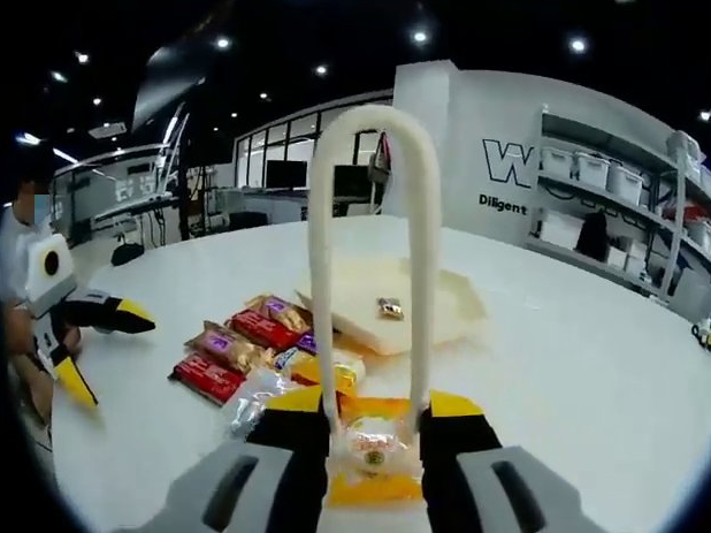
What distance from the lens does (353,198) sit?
253.7cm

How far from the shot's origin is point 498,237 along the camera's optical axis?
2.212 meters

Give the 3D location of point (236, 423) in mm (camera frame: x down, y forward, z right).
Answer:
(90, 109, -72)

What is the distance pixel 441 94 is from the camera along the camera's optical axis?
198.4 centimetres

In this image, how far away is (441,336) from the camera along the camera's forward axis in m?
0.203

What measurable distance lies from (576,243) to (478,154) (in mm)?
1357

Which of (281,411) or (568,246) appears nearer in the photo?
(281,411)

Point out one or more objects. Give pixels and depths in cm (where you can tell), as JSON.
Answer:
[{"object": "container", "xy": [443, 309], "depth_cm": 27.7}, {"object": "packets", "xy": [244, 343], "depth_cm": 17.7}, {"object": "small clear-wrapped round pastry", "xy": [373, 446]}]

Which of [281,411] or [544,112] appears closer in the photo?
[281,411]

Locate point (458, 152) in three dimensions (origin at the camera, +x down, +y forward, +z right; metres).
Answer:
(-1.265, 2.274, 1.098)

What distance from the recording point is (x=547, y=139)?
157.0 centimetres

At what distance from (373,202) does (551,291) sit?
7.832 feet

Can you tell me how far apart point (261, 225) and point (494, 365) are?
2.590 meters

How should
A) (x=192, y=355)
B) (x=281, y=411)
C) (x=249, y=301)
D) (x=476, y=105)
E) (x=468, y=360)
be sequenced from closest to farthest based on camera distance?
(x=281, y=411) < (x=192, y=355) < (x=468, y=360) < (x=249, y=301) < (x=476, y=105)

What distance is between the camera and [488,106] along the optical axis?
6.257 ft

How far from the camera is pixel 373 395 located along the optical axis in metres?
0.161

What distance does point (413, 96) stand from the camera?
216.5cm

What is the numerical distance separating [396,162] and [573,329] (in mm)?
2550
